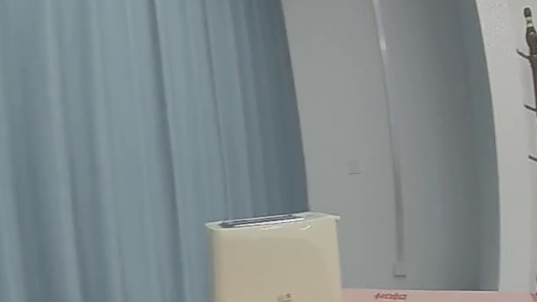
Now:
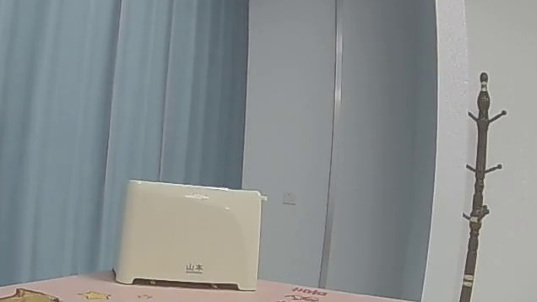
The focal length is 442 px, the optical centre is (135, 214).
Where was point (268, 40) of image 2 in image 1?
[303, 12]
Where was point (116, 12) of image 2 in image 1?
[153, 30]
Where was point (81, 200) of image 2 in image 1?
[157, 219]
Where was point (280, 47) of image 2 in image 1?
[317, 17]
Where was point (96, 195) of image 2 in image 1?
[170, 211]
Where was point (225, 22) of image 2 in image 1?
[258, 5]
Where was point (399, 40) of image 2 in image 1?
out of view
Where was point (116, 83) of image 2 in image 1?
[169, 99]
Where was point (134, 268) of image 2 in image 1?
out of view
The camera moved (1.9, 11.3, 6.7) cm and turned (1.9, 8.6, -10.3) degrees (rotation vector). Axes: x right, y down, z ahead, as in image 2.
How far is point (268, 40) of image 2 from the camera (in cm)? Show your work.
In image 1: (303, 12)
Lens distortion: too large to triangulate
Estimated depth ≈ 287.2 cm
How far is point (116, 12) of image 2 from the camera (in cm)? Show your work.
In image 1: (153, 30)
Lens distortion: too large to triangulate
Estimated depth ≈ 155.9 cm
